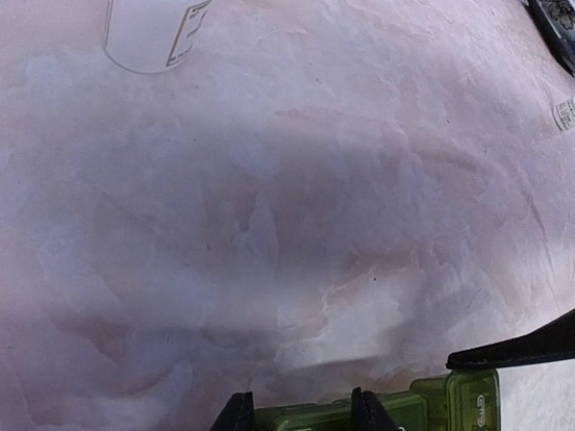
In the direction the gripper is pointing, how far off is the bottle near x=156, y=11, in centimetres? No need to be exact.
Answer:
~4 cm
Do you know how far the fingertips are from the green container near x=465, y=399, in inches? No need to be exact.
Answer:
~2 in
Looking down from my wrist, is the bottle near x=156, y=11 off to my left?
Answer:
yes
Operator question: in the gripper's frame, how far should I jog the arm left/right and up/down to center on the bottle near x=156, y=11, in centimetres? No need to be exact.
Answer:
4 cm to the left, then 10 cm up
